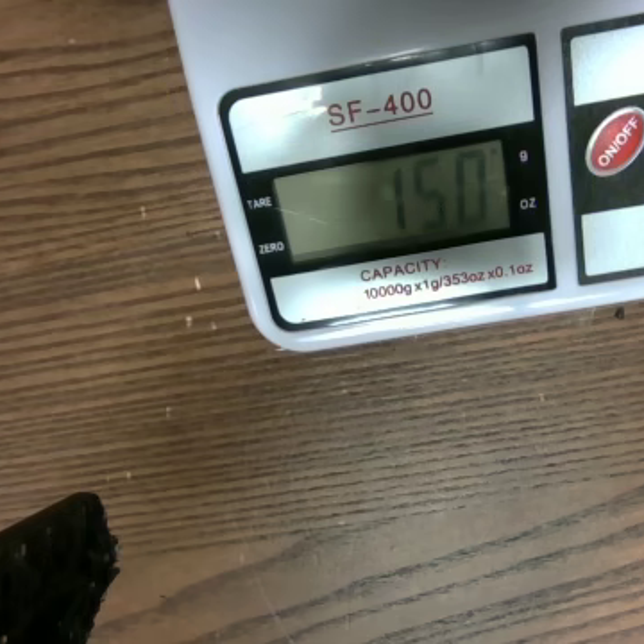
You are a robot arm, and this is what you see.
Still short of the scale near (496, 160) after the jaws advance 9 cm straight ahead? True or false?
False.
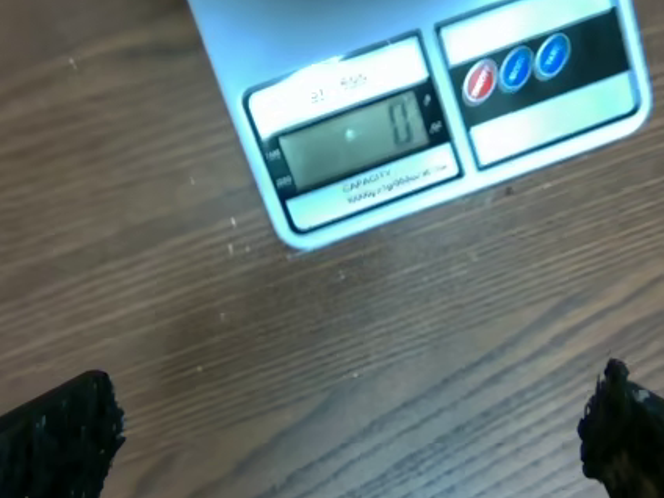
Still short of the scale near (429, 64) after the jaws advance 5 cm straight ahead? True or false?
True.
